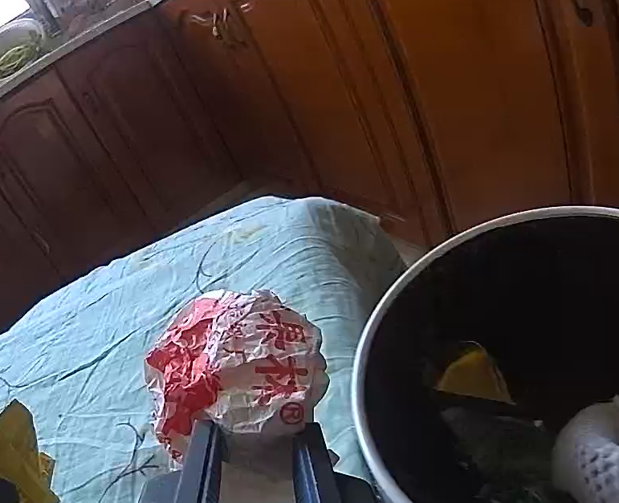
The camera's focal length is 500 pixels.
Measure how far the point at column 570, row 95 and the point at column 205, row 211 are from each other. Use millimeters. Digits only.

1348

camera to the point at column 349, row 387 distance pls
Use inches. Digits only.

9.5

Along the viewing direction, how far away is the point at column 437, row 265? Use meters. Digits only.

0.257

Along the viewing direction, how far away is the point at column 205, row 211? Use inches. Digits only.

66.3

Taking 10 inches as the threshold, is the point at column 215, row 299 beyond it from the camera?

No.

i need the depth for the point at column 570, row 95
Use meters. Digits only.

0.514

